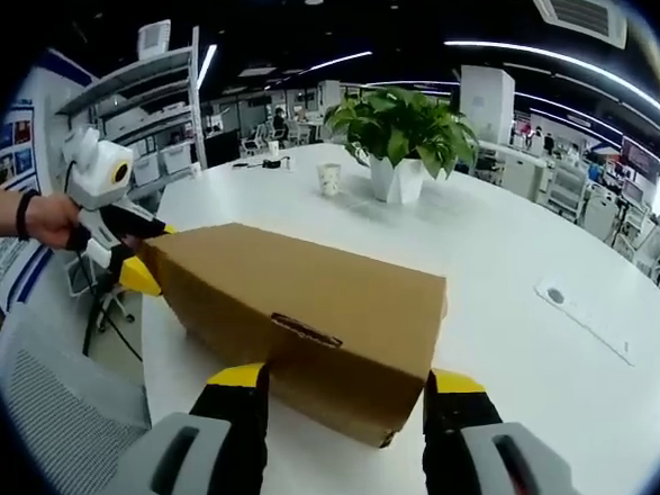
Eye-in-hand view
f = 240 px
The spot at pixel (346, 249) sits 426 millimetres from the camera.
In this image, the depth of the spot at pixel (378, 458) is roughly 143 millimetres.
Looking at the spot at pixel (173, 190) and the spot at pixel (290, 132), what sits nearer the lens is the spot at pixel (173, 190).
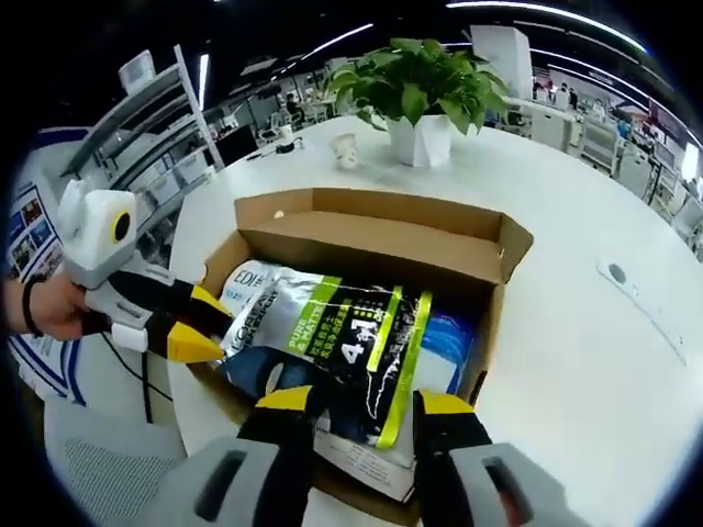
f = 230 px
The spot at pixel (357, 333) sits 158 millimetres from the camera.
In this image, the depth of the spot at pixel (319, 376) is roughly 141 millimetres.
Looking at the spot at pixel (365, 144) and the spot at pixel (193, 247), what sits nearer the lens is the spot at pixel (193, 247).
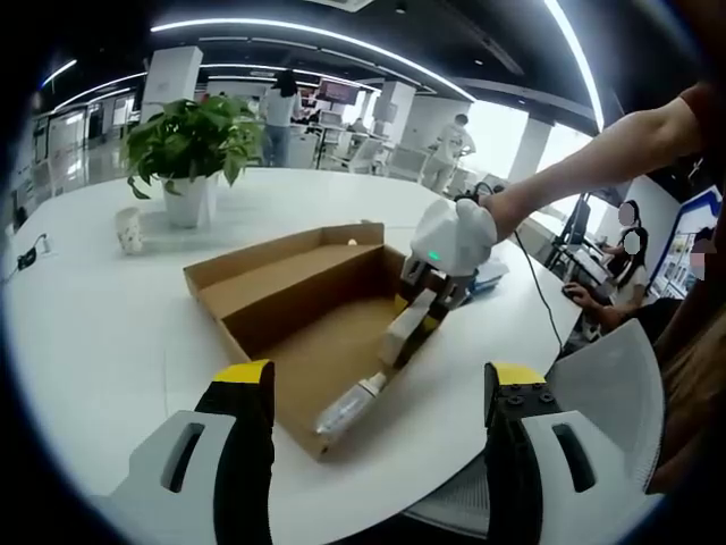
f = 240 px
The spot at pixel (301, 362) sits 274 millimetres from the camera.
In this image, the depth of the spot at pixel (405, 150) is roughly 2757 millimetres.
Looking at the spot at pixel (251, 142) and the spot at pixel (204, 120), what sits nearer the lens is the spot at pixel (204, 120).
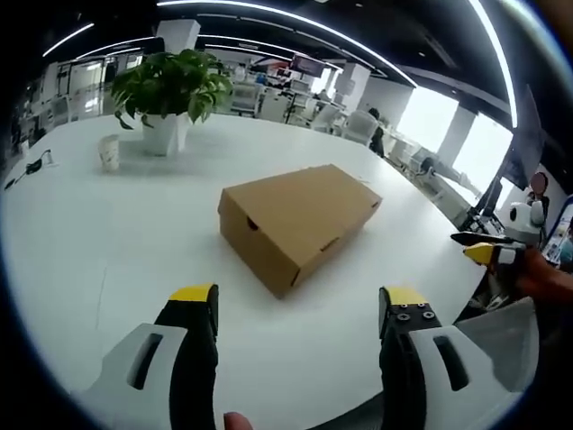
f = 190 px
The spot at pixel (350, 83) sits 3208 millimetres from the camera.
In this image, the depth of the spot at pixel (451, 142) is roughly 3403 millimetres.
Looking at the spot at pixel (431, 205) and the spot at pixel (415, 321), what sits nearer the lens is the spot at pixel (415, 321).
